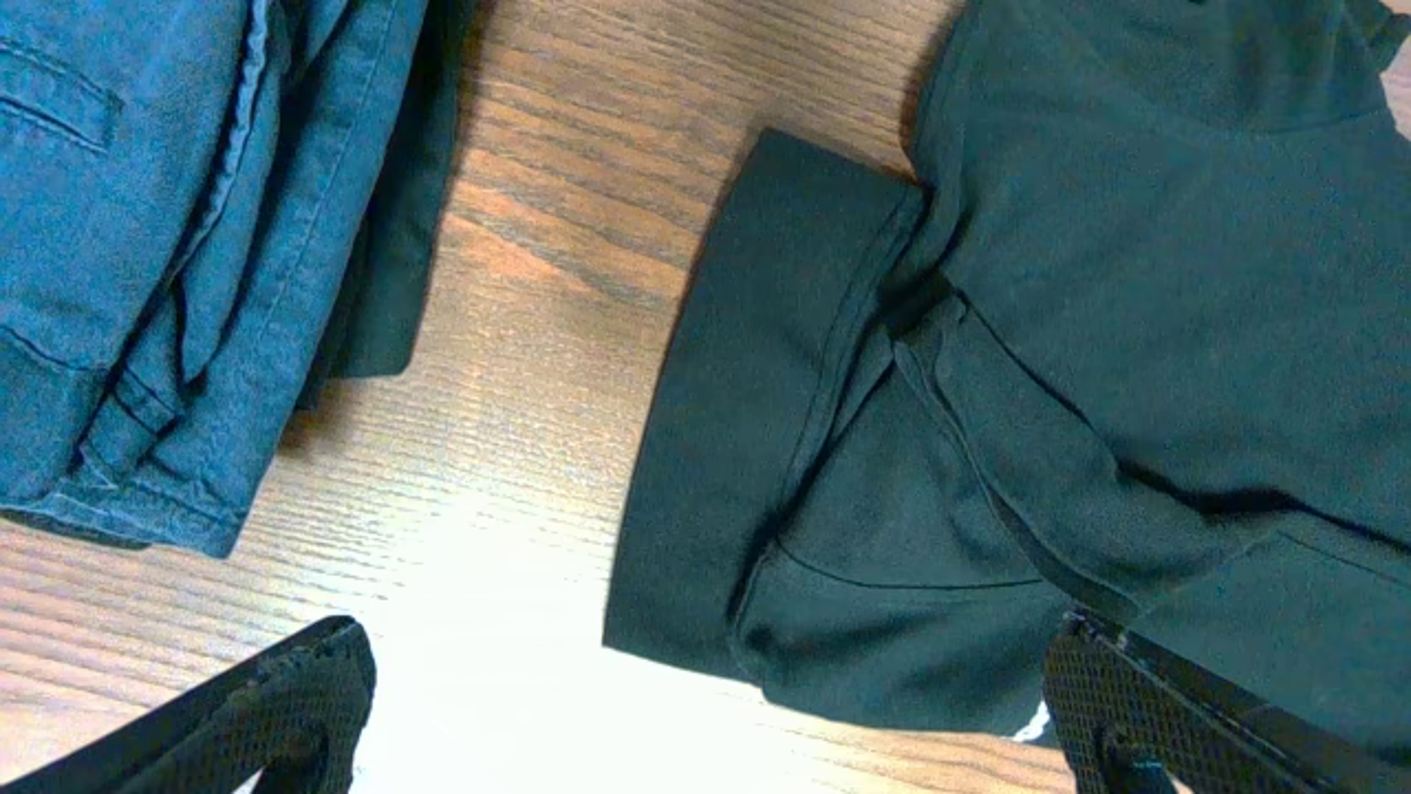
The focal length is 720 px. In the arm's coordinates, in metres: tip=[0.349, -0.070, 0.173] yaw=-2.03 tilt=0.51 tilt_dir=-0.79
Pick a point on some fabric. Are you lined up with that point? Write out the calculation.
Fabric: at (1030, 393)
Spot straight below the gripper: (625, 497)
Offset right in the picture ≈ 0.169 m
Offset up in the picture ≈ 0.042 m
Picture right, in the arm's axes = (cos(yaw), sin(yaw)) = (cos(-2.03), sin(-2.03)) = (-0.443, -0.896)
Picture up, in the arm's axes = (-sin(yaw), cos(yaw)) = (0.896, -0.443)
Move = offset right · picture right + offset up · picture up = 0.169 · (-0.443, -0.896) + 0.042 · (0.896, -0.443) = (-0.037, -0.170) m
New position = tip + move = (0.349, -0.070) + (-0.037, -0.170) = (0.312, -0.240) m
Length of the move = √((-0.037)² + (-0.170)²) = 0.174 m
Lined up (within 0.02 m)? 0.174 ≥ 0.02, so no
